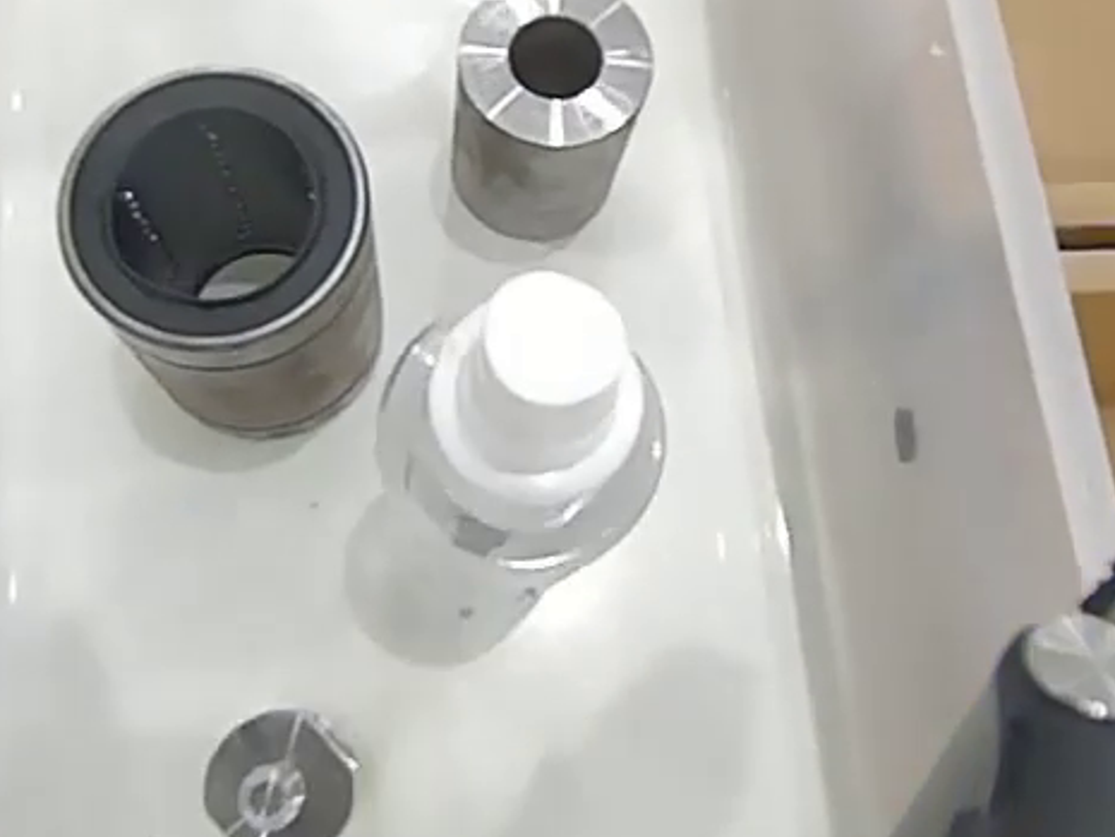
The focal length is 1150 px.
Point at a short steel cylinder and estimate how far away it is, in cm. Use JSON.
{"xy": [219, 202], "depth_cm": 21.7}
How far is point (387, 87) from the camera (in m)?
0.274
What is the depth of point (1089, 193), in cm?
20.0
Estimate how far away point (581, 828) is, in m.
0.228
